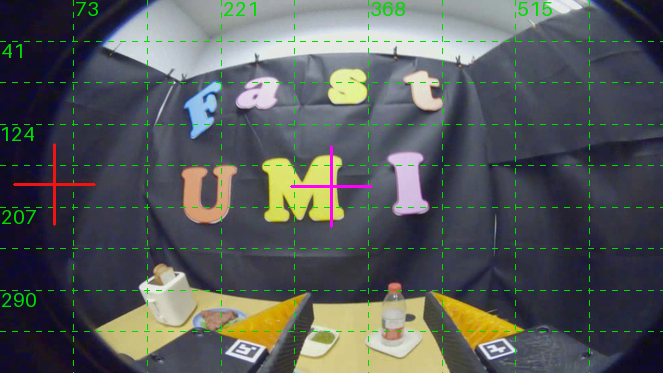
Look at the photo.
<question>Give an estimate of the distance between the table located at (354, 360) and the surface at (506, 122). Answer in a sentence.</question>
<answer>The surface at (506, 122) lies at a distance from the table located at (354, 360) of about 1206 mm.</answer>
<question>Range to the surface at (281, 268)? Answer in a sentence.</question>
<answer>Measured from the camera, the surface at (281, 268) is 905 mm away.</answer>
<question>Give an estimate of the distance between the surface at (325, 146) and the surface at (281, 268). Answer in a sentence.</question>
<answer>A string stretched from the surface at (325, 146) to the surface at (281, 268) would measure 657 mm.</answer>
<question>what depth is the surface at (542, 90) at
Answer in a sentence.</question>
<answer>Seen from the camera, the surface at (542, 90) lies at a depth of 495 mm.</answer>
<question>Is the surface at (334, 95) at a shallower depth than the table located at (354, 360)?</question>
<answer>nope</answer>
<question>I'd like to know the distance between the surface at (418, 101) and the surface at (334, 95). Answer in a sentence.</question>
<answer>From the surface at (418, 101) to the surface at (334, 95) it is 440 mm.</answer>
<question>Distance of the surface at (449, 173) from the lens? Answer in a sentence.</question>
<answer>In this image, the depth of the surface at (449, 173) is roughly 925 mm.</answer>
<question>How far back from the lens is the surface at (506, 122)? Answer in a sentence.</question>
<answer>The surface at (506, 122) has a depth from the camera of 749 mm.</answer>
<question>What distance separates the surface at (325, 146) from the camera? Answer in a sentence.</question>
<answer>From where the picture was taken, the surface at (325, 146) is about 1017 mm away.</answer>
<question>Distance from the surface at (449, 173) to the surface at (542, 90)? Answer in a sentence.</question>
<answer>Measured in 3D, the distance from the surface at (542, 90) to the surface at (449, 173) is 654 mm.</answer>
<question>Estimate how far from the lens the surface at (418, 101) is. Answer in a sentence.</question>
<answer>The surface at (418, 101) is at a depth of 1032 mm.</answer>
